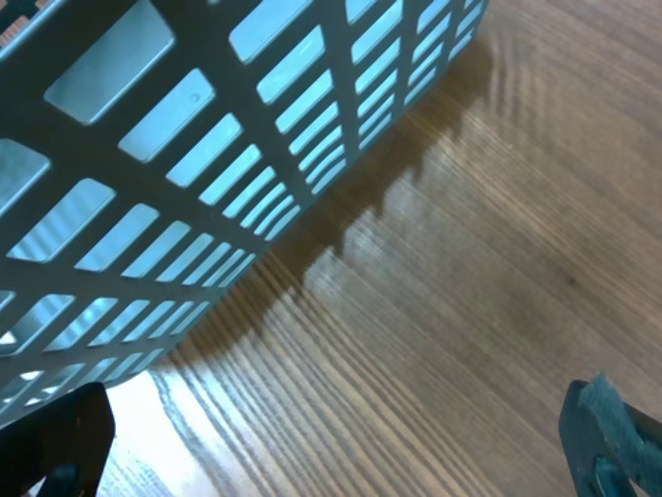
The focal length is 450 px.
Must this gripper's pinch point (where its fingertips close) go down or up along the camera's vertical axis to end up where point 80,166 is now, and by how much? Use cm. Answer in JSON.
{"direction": "up", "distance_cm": 5.2}

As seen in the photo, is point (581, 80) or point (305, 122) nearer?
point (305, 122)

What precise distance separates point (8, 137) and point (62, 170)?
0.052 ft

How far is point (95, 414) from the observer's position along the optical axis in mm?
91

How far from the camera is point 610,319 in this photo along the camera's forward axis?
25.5 cm

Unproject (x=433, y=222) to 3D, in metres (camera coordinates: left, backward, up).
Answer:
(-0.065, -0.284, 0.016)

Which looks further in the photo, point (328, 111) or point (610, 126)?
point (610, 126)

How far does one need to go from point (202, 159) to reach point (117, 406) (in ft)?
0.751

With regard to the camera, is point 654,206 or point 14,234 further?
point 654,206

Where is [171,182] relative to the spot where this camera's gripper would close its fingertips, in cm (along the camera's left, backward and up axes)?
(4.7, -3.7, 5.3)

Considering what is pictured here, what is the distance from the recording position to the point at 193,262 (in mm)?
187

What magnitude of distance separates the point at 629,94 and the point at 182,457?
0.365m

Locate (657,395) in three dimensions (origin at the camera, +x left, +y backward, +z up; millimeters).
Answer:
(-182, -243, -82)

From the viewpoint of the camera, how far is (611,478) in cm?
8.0

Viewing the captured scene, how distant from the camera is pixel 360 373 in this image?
27.3 centimetres

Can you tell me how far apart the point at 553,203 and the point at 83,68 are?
33.3 centimetres

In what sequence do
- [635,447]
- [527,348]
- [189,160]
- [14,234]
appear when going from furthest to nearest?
[527,348], [189,160], [14,234], [635,447]

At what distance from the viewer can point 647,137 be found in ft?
0.894

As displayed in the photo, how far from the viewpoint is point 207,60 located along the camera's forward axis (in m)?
0.105

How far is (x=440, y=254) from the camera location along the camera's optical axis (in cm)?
27.9

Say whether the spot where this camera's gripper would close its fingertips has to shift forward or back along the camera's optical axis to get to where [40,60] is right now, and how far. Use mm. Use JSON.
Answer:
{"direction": "back", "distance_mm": 20}

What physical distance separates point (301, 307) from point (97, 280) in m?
0.159

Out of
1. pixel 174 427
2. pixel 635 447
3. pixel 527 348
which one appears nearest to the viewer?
pixel 635 447

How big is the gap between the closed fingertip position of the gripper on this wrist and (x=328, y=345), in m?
0.186

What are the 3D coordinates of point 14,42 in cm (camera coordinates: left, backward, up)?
(5.0, -7.1, 3.3)

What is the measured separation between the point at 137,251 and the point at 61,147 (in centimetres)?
5.8

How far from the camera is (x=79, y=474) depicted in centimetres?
8.5
